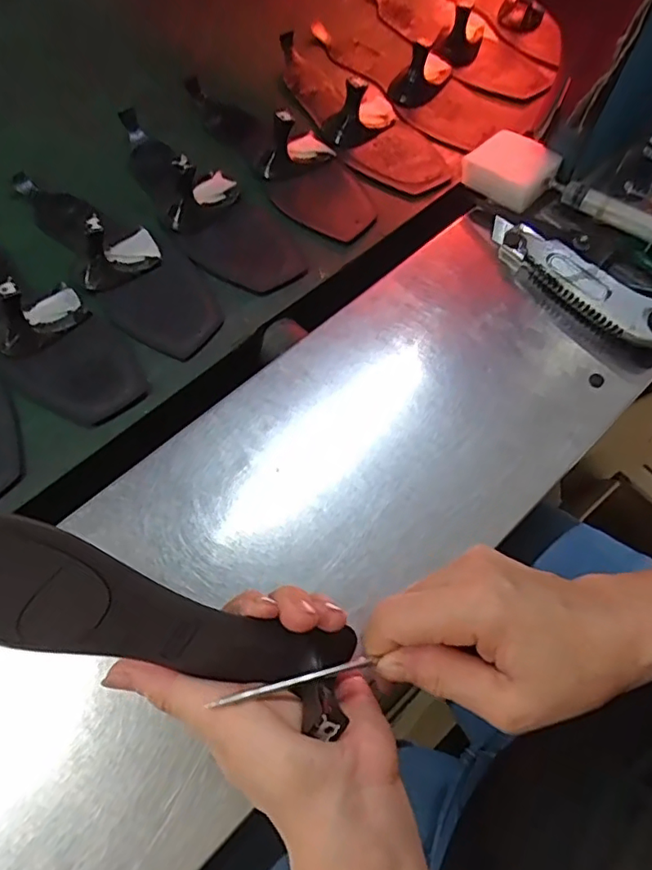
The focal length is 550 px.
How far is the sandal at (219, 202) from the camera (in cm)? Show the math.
Edges: (117, 113), (294, 281)
True size ≈ 20.5 cm
Size in the image = √((294 − 117)² + (281 − 113)²) = 244 px
Depth = focal length × true size ÷ size in the image = 550 × 20.5 ÷ 244 = 46.2 cm
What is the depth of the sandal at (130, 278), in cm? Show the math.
Edges: (18, 172), (207, 343)
True size ≈ 20.1 cm
Size in the image = √((207 − 18)² + (343 − 172)²) = 255 px
Depth = focal length × true size ÷ size in the image = 550 × 20.1 ÷ 255 = 43.4 cm
